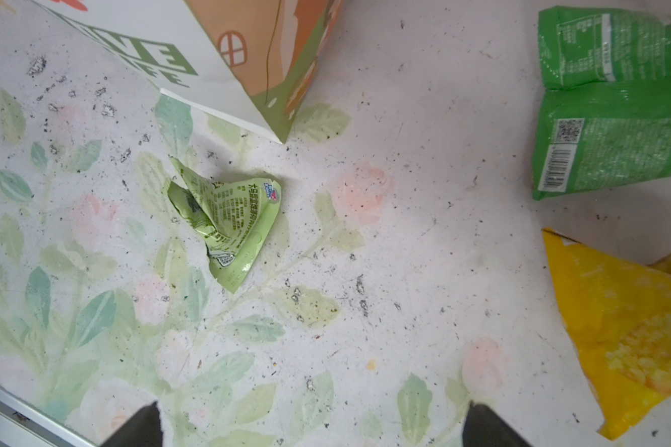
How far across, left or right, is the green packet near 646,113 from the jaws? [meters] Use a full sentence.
To line the gripper up with the green packet near 646,113, it needs to move 0.208m right.

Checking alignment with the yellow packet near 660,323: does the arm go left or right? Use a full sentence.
With the gripper as reference, the yellow packet near 660,323 sits to the right.

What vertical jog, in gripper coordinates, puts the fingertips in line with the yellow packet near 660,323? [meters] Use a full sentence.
The up/down offset of the yellow packet near 660,323 from the tool axis, in the gripper's own frame, is 0.037m down.

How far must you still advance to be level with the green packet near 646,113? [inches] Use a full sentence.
Along the tool axis, the green packet near 646,113 sits beyond the tool tip by 6.0in.

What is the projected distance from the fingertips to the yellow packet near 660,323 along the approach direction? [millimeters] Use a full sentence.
Moving straight along its axis, the tool tip reaches the level of the yellow packet near 660,323 after 80mm.

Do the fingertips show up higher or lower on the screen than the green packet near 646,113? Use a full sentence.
The fingertips are lower in the picture.

